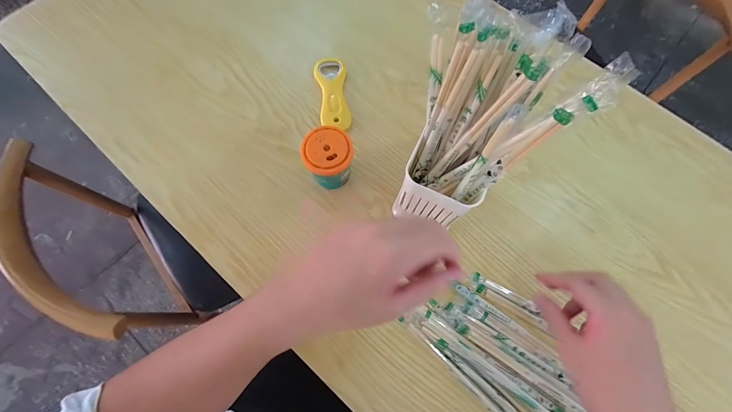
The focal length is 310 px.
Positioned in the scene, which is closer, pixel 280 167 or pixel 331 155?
pixel 331 155

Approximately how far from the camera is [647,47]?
4.479 feet

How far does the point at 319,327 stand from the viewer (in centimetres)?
23.7

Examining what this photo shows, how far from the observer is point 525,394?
328mm

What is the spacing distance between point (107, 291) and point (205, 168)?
40.02 inches

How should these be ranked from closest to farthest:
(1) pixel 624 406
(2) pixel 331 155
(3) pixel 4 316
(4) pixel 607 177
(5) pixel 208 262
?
1. (1) pixel 624 406
2. (2) pixel 331 155
3. (5) pixel 208 262
4. (4) pixel 607 177
5. (3) pixel 4 316

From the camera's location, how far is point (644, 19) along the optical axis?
141.2cm

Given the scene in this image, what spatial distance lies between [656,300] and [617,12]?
1.580 metres

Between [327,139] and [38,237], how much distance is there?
1.312 meters

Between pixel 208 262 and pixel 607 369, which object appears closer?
pixel 607 369

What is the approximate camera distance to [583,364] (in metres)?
0.266

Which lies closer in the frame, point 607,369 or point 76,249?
point 607,369

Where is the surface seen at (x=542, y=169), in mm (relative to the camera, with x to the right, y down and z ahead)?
(242, -50, 427)

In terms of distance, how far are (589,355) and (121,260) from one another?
132.9 cm

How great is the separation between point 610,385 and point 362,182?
312 mm

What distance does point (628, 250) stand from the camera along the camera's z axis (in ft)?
1.315

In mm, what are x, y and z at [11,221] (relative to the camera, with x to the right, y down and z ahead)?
(-540, 24, 474)

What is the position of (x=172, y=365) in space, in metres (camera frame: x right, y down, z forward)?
(-0.167, 0.138, 0.270)

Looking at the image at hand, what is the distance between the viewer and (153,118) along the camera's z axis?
0.447m

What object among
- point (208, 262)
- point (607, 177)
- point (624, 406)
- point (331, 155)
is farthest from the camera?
point (607, 177)

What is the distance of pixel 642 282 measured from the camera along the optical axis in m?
0.390

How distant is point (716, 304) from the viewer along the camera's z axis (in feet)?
1.259

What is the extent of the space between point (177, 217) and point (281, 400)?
0.304 m
